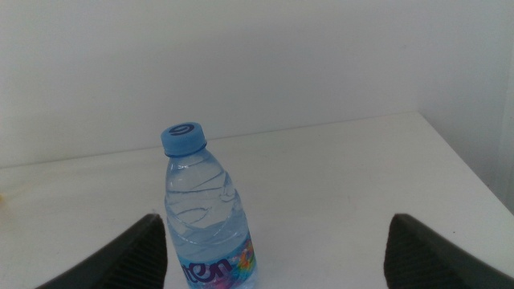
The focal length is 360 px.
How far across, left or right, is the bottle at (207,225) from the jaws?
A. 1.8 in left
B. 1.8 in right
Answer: A
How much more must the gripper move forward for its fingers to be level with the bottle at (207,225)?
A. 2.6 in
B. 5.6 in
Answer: B
